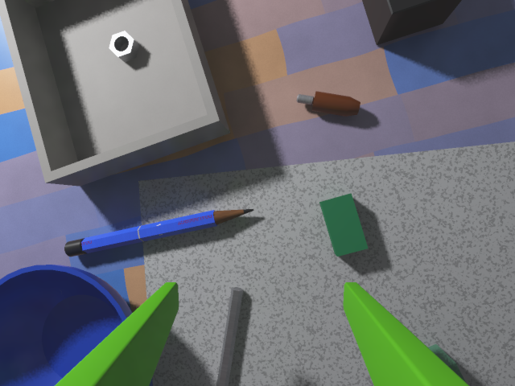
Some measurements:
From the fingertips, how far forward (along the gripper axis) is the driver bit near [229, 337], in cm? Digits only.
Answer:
3.3
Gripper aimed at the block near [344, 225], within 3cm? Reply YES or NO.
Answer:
NO
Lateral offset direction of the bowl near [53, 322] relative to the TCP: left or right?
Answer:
left
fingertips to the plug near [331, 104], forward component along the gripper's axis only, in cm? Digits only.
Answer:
5.3
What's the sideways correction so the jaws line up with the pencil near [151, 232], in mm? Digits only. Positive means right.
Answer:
-72
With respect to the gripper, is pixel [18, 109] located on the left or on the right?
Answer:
left
